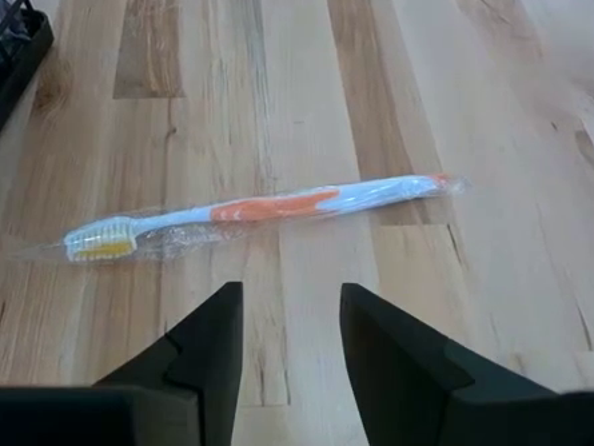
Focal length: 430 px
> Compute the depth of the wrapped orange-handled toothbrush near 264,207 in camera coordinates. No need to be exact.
209 millimeters or so.
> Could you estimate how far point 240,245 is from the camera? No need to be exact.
Point 240,245 sits about 200 millimeters away.
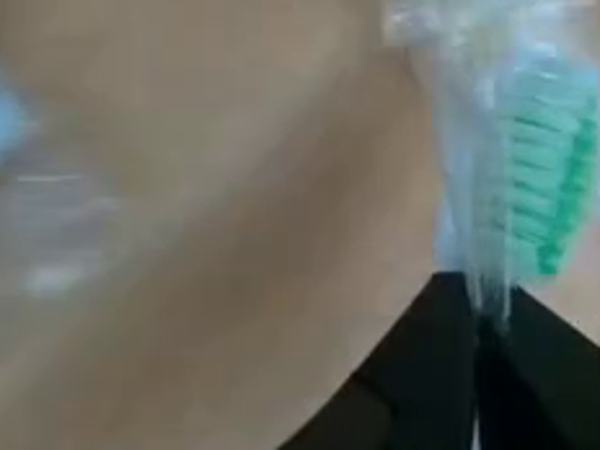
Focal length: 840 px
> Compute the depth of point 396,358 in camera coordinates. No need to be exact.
80 millimeters or so.
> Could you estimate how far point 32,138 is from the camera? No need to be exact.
Point 32,138 sits about 103 millimeters away.
